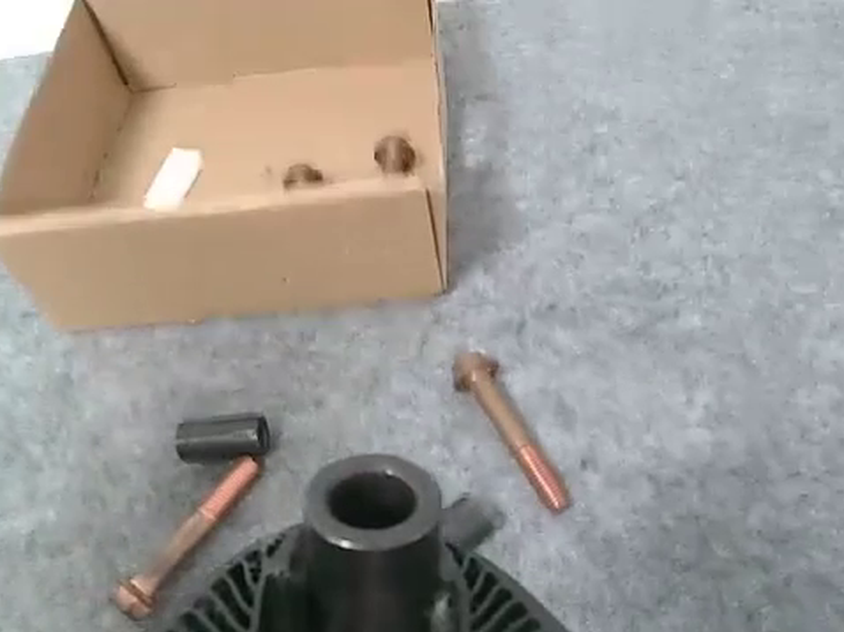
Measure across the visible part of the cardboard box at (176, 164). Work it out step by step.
Physical span ≈ 20.4 cm
Edges: (6, 164), (444, 164)
Apparent span = 444 - 6 = 438 px
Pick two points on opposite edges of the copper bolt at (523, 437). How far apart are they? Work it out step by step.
Physical span ≈ 7.4 cm
Edges: (460, 353), (569, 498)
Apparent span = √((569 - 460)² + (498 - 353)²) = 181 px
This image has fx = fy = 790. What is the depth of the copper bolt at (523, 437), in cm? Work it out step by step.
Depth = focal length · physical span / apparent span = 790 · 7.4 / 181 = 32.3 cm
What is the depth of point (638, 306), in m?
0.34
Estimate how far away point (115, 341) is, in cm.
37.5
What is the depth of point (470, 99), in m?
0.43
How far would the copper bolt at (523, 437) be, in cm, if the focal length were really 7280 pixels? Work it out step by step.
Depth = focal length · physical span / apparent span = 7280 · 7.4 / 181 = 297.6 cm
